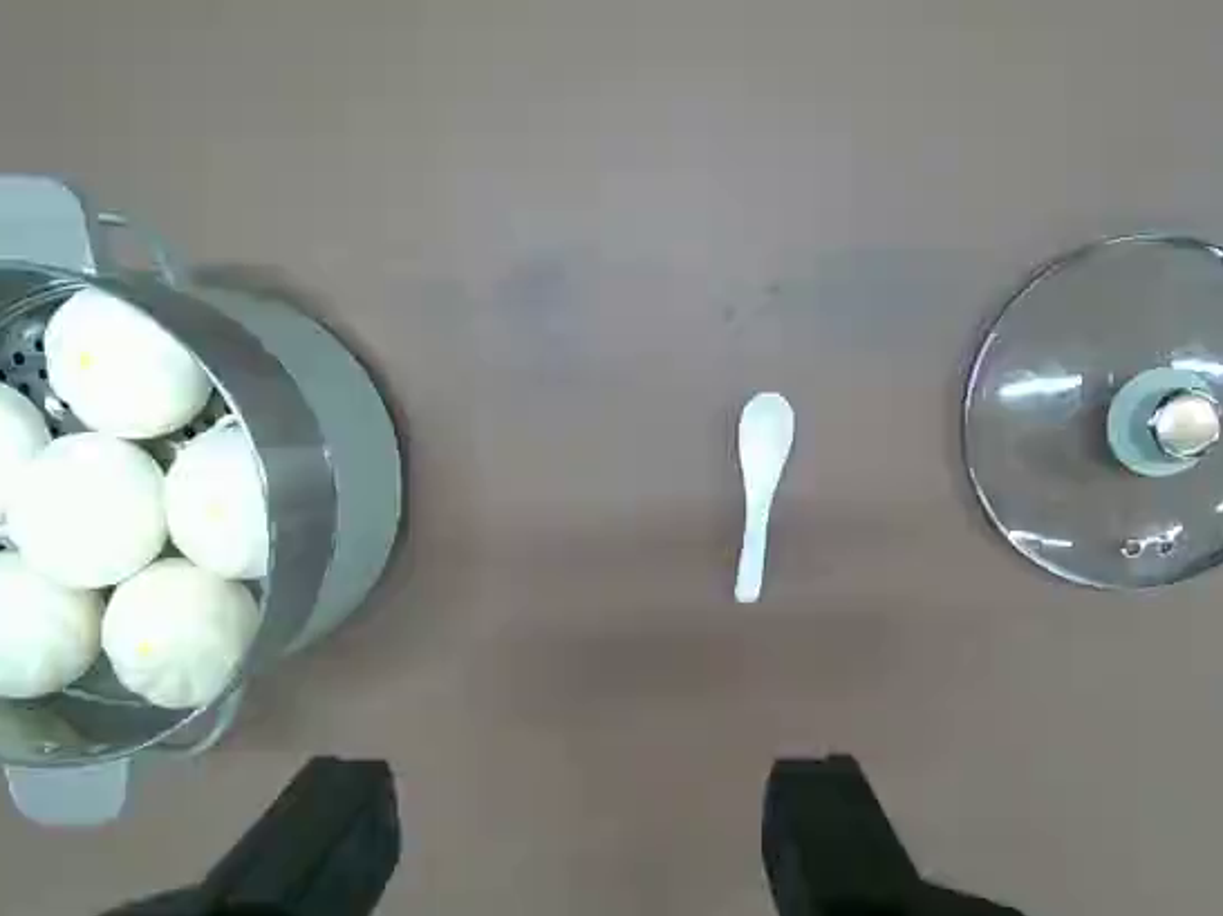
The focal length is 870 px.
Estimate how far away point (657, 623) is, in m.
0.612
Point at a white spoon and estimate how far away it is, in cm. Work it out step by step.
Pixel: (767, 417)
Edges: (738, 601), (772, 393)
Apparent span = √((772 − 738)² + (601 − 393)²) = 211 px
Real span ≈ 14.5 cm
Distance from the camera = focal length × real span ÷ apparent span = 870 × 14.5 ÷ 211 = 59.8 cm
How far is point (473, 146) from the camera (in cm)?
56.4
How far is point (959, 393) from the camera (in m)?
0.581
